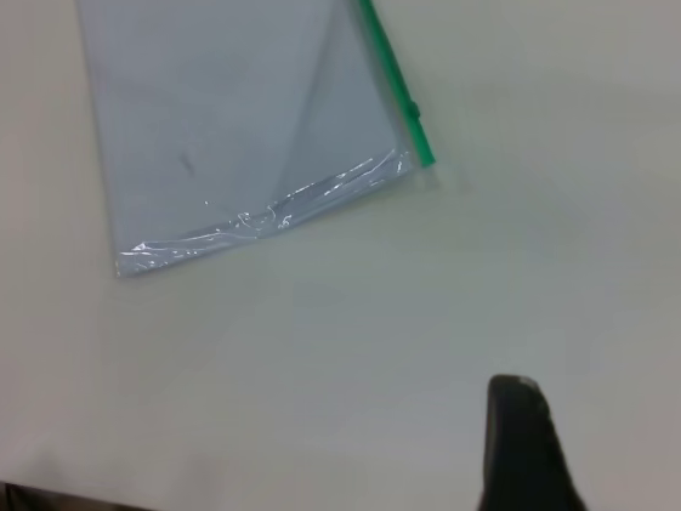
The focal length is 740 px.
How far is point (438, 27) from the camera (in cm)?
55.9
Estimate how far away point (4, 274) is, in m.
0.534
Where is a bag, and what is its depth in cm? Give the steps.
Position in the image: (225, 98)
Opposite edges: (96, 118), (385, 34)
Apparent size = sqrt((385 - 96)^2 + (118 - 34)^2) = 301 px
Actual size ≈ 23.1 cm
Distance = focal length * actual size / apparent size = 740 * 23.1 / 301 = 56.8 cm
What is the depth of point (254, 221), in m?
0.518
